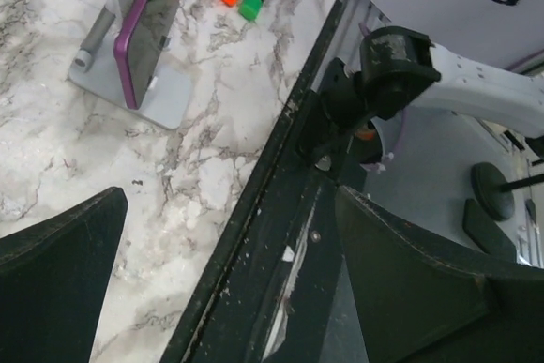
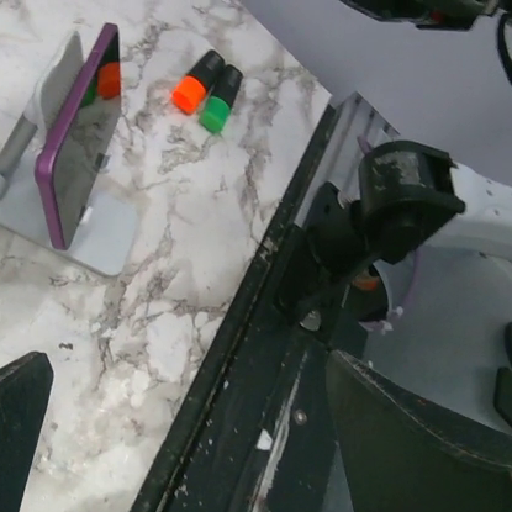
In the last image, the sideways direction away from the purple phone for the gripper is right.
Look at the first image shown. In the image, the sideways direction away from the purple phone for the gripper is right.
